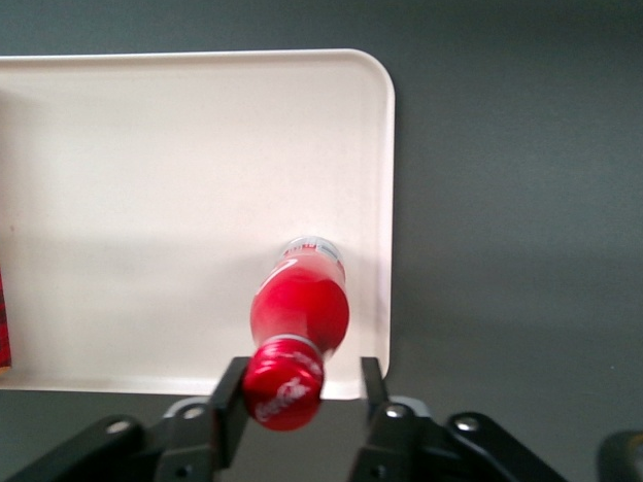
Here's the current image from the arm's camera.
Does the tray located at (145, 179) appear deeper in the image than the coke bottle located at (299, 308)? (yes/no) Yes
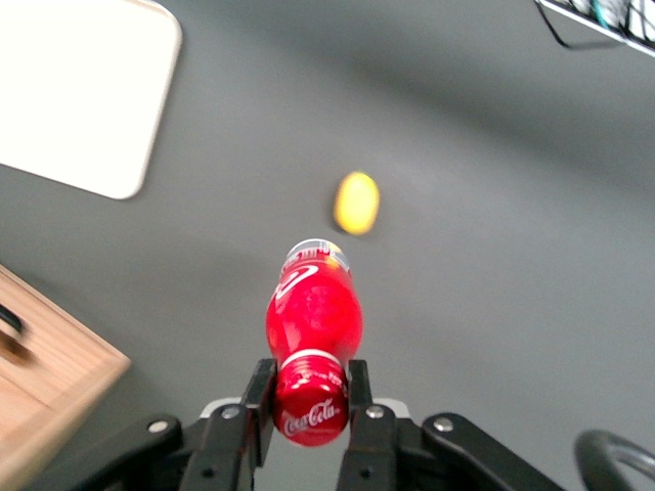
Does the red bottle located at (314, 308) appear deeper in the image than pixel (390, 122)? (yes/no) No
